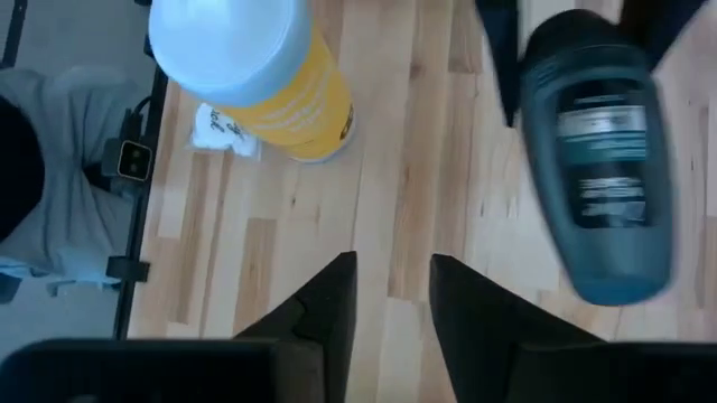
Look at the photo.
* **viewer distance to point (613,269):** 11.8 cm
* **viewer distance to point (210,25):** 23.3 cm
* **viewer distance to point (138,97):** 47.1 cm
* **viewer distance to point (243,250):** 43.9 cm
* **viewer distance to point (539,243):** 38.3 cm
